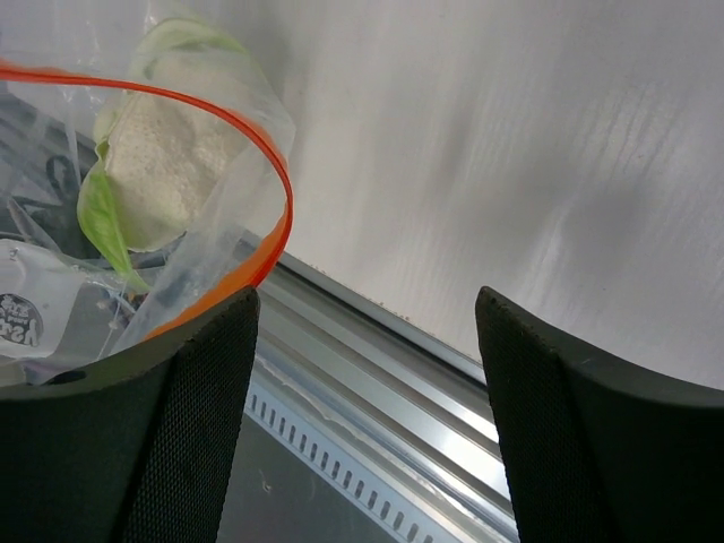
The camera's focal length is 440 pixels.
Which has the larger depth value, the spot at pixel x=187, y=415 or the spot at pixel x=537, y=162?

spot at pixel x=537, y=162

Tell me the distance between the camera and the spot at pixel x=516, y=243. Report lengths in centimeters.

19.9

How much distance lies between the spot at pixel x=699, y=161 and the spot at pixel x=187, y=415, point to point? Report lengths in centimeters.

18.2

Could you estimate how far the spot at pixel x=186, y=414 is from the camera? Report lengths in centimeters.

8.9

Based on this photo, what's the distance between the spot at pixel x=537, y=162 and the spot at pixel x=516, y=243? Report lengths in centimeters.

3.6

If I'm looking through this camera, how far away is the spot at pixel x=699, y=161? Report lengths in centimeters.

15.6

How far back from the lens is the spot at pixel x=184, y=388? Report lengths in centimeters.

8.9

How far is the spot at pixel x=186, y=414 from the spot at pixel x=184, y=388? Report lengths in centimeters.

0.5

